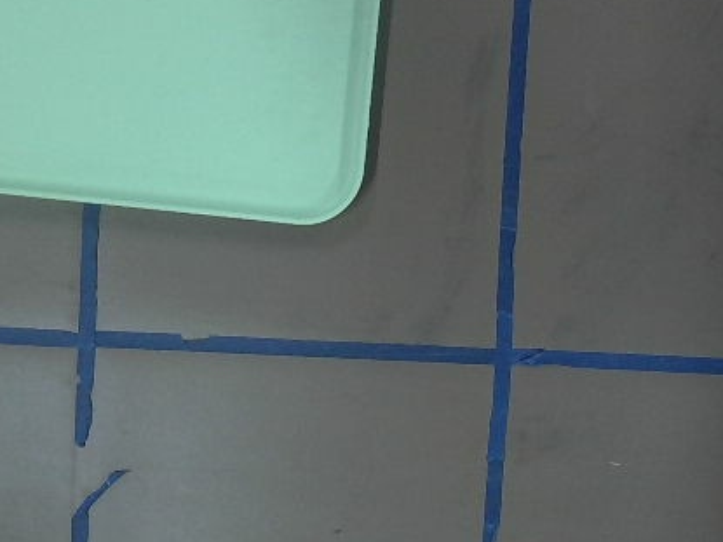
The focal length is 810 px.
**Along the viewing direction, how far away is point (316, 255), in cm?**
About 47.7 centimetres.

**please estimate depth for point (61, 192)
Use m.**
About 0.476 metres.

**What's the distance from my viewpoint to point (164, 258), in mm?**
About 478 millimetres.

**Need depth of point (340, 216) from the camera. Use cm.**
About 47.8 centimetres.

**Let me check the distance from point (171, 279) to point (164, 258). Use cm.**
About 1.3 centimetres.

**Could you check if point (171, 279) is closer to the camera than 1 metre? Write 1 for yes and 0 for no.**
1

